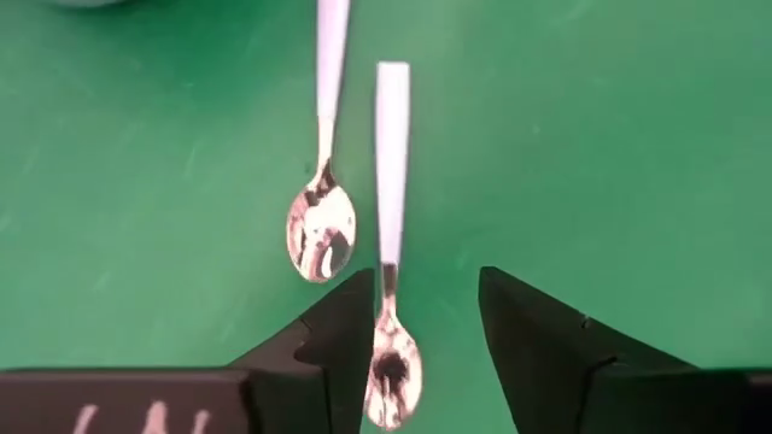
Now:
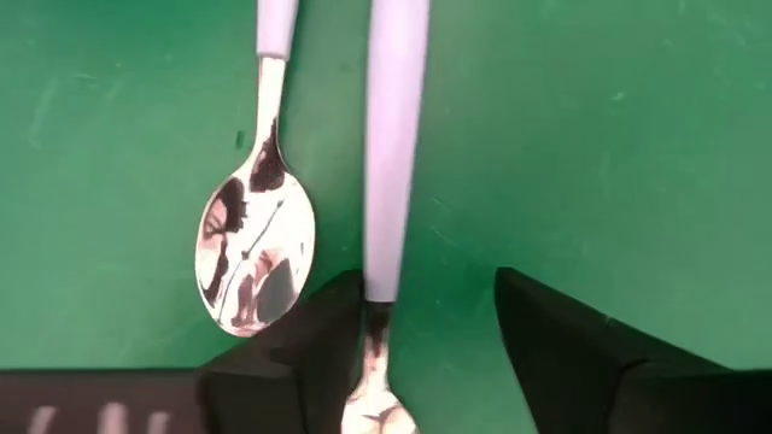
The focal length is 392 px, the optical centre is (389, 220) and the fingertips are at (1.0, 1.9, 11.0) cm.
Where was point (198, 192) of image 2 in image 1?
[284, 198]
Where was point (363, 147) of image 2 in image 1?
[375, 172]
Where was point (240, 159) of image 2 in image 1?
[309, 179]
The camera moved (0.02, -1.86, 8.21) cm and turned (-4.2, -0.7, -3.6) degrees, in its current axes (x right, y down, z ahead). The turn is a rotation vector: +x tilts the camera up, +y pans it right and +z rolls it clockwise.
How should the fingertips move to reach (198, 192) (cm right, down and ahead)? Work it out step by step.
In image 1: (284, 198)
Lens distortion: small
With the camera's turn undone = (284, 198) rotated by (4.2, 0.7, 3.6) degrees = (291, 163)
Parallax in x = 291 − 198 = 93 px
Pixels from centre = 291 − 389 = -98 px
Depth = (focal length × move right − pixels from centre × move ahead) / parallax = (392 × 0.02 − (-98) × 8.21) / 93 = (7.84 − (-804.58)) / 93 = 812.42 / 93 = 8.7 cm
Right of the camera = (x − centre x) × depth / focal length = (198 − 389) × 8.7 / 392 = -4.2 cm
Down from the camera = (y − centre y) × depth / focal length = (192 − 220) × 8.7 / 392 = -0.6 cm
From the fingertips = (right, down, depth) − fingertips = (-4.2, -0.6, 8.7) − (1.0, 1.9, 11.0) = (-5.2, -2.5, -2.3) cm
Between the fingers? no
